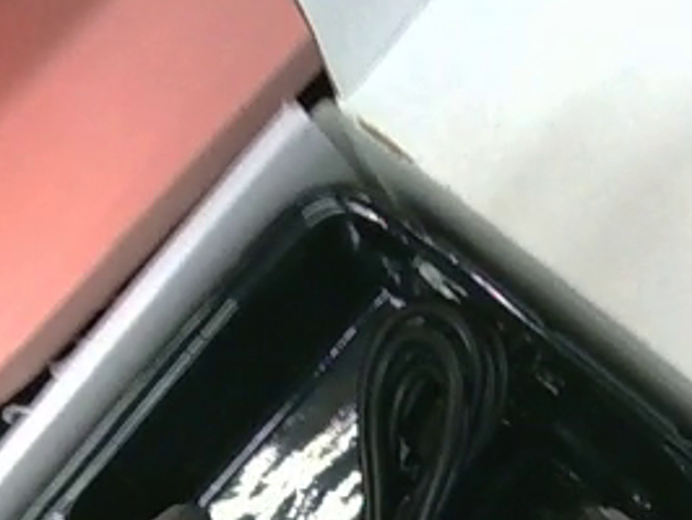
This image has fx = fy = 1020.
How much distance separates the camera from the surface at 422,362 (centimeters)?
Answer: 21 cm.
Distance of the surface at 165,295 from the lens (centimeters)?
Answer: 21 cm.
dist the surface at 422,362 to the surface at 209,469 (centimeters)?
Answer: 7 cm.
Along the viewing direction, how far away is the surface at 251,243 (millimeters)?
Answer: 214 mm.
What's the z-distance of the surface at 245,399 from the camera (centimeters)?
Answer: 24 cm.
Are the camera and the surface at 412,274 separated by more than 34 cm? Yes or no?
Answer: No.
